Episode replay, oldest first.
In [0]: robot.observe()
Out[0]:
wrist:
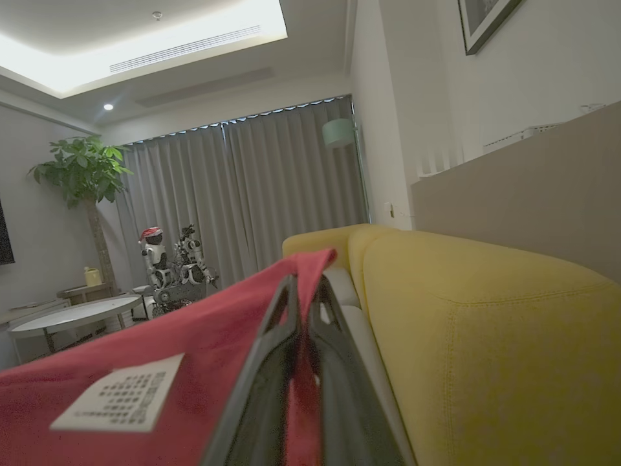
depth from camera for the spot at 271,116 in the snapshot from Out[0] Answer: Maybe 379 cm.
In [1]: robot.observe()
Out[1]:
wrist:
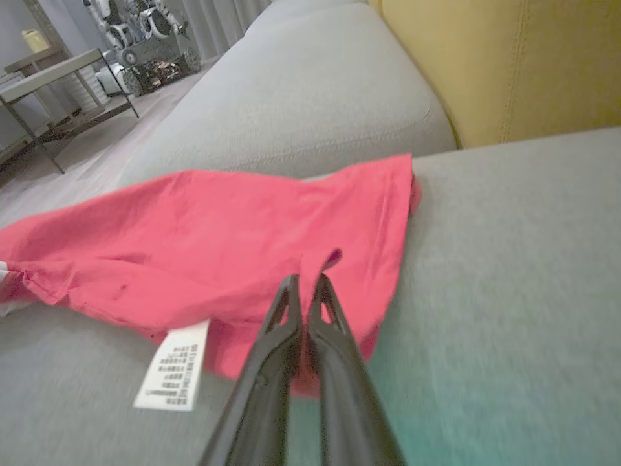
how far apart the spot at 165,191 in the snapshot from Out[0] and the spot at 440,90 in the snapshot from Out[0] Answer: They're about 330 cm apart.
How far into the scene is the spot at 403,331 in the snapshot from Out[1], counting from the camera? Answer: Depth: 15 cm.
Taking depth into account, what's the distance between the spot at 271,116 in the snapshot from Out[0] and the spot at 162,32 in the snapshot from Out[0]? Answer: Just about 134 cm.
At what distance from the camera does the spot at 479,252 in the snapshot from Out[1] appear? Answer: Close to 18 cm.
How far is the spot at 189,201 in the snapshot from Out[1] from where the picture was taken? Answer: 28 cm, roughly.
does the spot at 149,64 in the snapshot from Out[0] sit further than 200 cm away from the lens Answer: yes
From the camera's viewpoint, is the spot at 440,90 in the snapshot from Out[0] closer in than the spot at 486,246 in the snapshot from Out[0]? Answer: no
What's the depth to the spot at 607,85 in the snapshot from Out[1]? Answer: Somewhere near 32 cm.
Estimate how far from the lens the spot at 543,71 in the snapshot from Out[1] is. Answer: 33 cm or so.
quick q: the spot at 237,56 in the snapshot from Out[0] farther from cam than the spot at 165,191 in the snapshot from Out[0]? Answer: no
